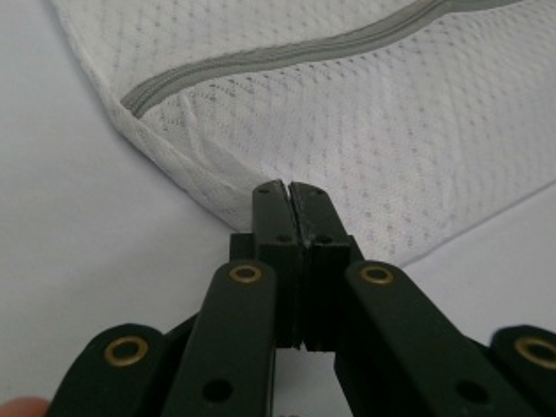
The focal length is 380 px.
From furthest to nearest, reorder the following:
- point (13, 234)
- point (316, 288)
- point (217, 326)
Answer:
point (13, 234)
point (316, 288)
point (217, 326)

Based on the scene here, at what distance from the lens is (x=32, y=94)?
0.455 ft

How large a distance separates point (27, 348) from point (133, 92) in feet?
0.319

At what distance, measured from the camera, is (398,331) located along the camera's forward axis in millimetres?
62

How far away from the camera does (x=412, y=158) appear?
0.577 feet

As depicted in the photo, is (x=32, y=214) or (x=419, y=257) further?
(x=419, y=257)

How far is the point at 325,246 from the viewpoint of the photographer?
85 mm

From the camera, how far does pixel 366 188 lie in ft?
0.542

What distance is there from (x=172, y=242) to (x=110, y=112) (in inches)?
2.19

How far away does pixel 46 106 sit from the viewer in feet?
0.456

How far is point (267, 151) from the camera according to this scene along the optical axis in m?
0.156

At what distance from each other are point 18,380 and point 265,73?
0.143 m

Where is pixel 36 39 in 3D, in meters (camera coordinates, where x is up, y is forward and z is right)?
(0.068, 0.146, -0.097)

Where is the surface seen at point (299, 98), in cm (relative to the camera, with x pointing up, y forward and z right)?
(4.8, 16.7, 0.9)

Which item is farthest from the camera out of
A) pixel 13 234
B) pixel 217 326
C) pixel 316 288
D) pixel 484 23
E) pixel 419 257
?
pixel 484 23

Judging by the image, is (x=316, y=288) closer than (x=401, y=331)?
No

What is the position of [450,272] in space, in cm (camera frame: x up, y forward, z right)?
(-2.7, 16.5, 7.2)

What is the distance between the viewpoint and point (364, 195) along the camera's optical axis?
164 millimetres

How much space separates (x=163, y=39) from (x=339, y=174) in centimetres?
9.4

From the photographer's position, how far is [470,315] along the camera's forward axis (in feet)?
0.519

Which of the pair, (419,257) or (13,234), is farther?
(419,257)

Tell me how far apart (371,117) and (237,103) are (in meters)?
0.063
